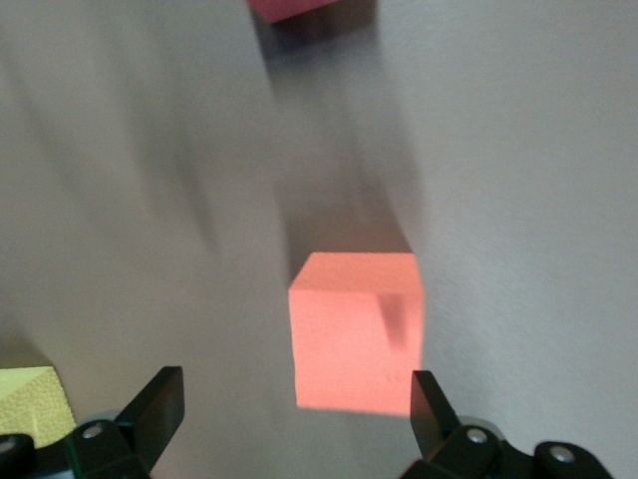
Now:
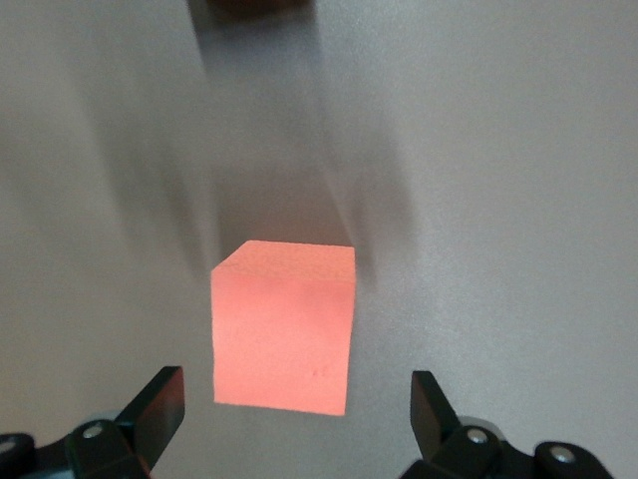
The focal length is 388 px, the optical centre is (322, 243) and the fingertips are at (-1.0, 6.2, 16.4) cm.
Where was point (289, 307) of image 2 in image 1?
[362, 319]
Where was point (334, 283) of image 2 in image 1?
[401, 293]
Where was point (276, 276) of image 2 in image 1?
[348, 291]
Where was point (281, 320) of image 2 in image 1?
[355, 331]
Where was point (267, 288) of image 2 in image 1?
[340, 302]
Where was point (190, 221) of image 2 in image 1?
[262, 234]
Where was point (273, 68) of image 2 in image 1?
[336, 89]
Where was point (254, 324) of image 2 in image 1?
[331, 335]
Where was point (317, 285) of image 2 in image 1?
[385, 296]
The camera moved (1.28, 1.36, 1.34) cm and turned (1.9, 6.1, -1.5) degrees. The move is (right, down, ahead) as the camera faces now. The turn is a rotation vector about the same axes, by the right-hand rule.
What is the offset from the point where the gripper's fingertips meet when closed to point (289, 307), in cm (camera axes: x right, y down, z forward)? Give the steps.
Match in image 1: (362, 319)
Lens distortion: small
Corrected for the turn = (362, 319) rotated by (-1.9, -6.1, 1.5) degrees = (319, 333)
Shift in x = 319 − 289 = 30 px
Pixels from centre = 319 − 322 = -3 px
Depth = (focal length × move right − pixels from centre × move ahead) / shift = (388 × 1.28 − (-3) × 1.34) / 30 = (496.64 − (-4.02)) / 30 = 500.66 / 30 = 16.7 cm
Right of the camera = (x − centre x) × depth / focal length = (289 − 322) × 16.7 / 388 = -1.4 cm
Down from the camera = (y − centre y) × depth / focal length = (307 − 243) × 16.7 / 388 = 2.8 cm
From the fingertips = (right, down, depth) − fingertips = (-1.4, 2.8, 16.7) − (-1.0, 6.2, 16.4) = (-0.4, -3.4, 0.3) cm
Between the fingers? no
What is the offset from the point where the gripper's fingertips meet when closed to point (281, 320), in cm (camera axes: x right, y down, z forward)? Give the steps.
Match in image 1: (355, 331)
Lens distortion: small
Corrected for the turn = (355, 331) rotated by (-1.9, -6.1, 1.5) degrees = (311, 345)
Shift in x = 311 − 281 = 30 px
Pixels from centre = 311 − 322 = -11 px
Depth = (focal length × move right − pixels from centre × move ahead) / shift = (388 × 1.28 − (-11) × 1.34) / 30 = (496.64 − (-14.74)) / 30 = 511.38 / 30 = 17.0 cm
Right of the camera = (x − centre x) × depth / focal length = (281 − 322) × 17.0 / 388 = -1.8 cm
Down from the camera = (y − centre y) × depth / focal length = (320 − 243) × 17.0 / 388 = 3.4 cm
From the fingertips = (right, down, depth) − fingertips = (-1.8, 3.4, 17.0) − (-1.0, 6.2, 16.4) = (-0.8, -2.8, 0.6) cm
Between the fingers? no
